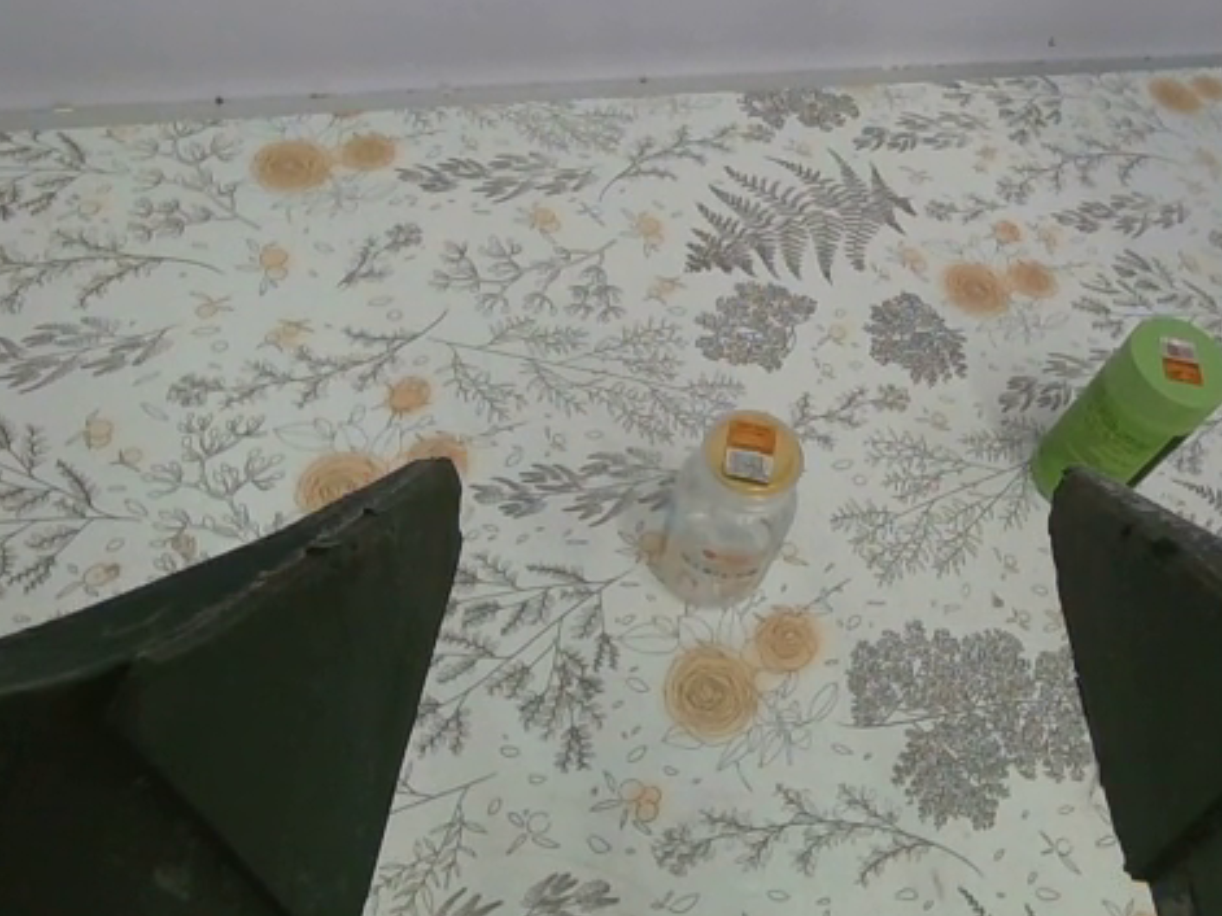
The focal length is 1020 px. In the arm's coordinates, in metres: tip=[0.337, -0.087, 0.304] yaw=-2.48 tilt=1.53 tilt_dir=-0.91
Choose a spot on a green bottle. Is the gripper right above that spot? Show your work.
Green bottle: at (1163, 380)
Where the gripper would land: (598, 884)
Gap right in the picture ≈ 0.217 m
Gap up in the picture ≈ 0.189 m
Picture right, in the arm's axes = (cos(yaw), sin(yaw)) = (cos(-2.48), sin(-2.48)) = (-0.789, -0.614)
Picture up, in the arm's axes = (-sin(yaw), cos(yaw)) = (0.614, -0.789)
Move = gap right * picture right + gap up * picture up = 0.217 * (-0.789, -0.614) + 0.189 * (0.614, -0.789) = (-0.055, -0.282) m
New position = tip + move = (0.337, -0.087) + (-0.055, -0.282) = (0.282, -0.369) m
Distance to move = sqrt((-0.055)^2 + (-0.282)^2) = 0.287 m
Lined up (within 0.02 m)? 0.287 >= 0.02, so no
